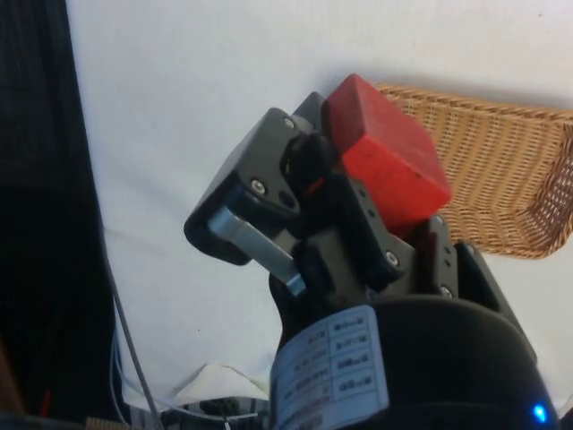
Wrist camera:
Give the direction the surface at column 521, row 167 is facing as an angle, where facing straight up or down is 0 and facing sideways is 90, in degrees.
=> 1°
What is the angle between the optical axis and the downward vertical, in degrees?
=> 41°
